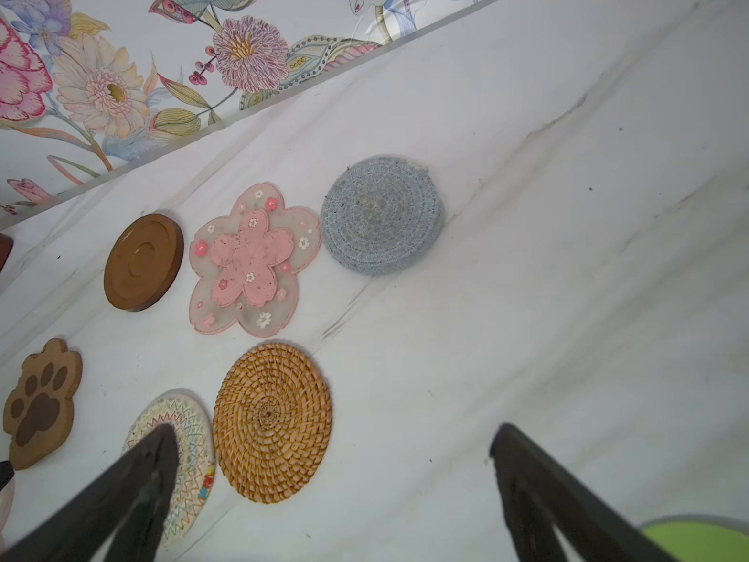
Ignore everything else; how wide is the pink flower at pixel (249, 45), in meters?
0.087 m or so.
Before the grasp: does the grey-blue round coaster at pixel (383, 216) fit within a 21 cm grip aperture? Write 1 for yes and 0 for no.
1
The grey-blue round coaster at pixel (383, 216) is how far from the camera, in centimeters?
Roughly 27.3 cm.
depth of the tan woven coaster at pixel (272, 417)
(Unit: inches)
I'd estimate 10.0 in.
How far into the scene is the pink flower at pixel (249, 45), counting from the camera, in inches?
The pink flower at pixel (249, 45) sits about 14.8 in away.
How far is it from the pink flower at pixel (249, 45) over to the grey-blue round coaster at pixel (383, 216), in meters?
Roughly 0.265 m.
